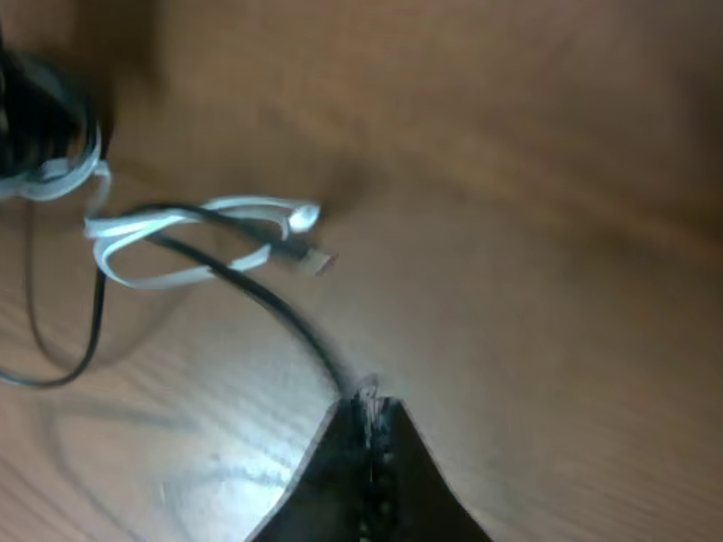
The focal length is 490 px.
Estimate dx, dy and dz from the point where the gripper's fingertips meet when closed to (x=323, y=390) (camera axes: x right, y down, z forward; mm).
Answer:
(-20, 31, 173)

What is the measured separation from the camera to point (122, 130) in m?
0.307

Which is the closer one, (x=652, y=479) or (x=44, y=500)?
(x=652, y=479)

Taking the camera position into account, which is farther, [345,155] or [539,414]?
[345,155]

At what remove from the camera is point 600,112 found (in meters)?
0.257

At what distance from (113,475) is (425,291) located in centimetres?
21.2

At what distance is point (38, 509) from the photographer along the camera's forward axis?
29.1cm

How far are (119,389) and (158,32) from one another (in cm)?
22.6

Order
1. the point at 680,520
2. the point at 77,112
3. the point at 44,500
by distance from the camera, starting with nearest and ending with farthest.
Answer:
the point at 680,520
the point at 44,500
the point at 77,112

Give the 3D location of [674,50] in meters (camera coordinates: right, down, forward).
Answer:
(0.164, -0.116, 0.254)

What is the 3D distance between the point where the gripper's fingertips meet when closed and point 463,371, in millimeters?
171

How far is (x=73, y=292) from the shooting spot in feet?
0.991

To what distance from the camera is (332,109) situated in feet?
0.932

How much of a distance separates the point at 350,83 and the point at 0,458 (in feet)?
1.030

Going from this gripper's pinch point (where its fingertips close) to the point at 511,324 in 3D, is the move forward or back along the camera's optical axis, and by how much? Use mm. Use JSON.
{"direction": "forward", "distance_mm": 159}

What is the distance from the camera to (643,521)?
0.767 ft

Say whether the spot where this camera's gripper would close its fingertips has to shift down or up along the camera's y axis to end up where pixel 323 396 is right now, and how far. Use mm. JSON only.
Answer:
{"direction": "down", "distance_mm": 34}

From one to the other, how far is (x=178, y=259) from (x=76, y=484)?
14.7 centimetres

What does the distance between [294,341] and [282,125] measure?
126 millimetres

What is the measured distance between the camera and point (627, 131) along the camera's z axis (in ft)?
0.833

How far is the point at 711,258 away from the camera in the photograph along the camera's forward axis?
241 mm

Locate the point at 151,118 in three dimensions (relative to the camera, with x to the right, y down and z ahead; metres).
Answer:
(-0.132, -0.096, 0.305)

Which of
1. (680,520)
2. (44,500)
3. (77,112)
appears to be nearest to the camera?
(680,520)

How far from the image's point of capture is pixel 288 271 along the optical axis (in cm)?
27.9

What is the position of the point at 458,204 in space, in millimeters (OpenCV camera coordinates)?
(53, -36, 265)

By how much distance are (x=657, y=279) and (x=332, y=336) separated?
17.0cm

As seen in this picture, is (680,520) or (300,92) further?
(300,92)
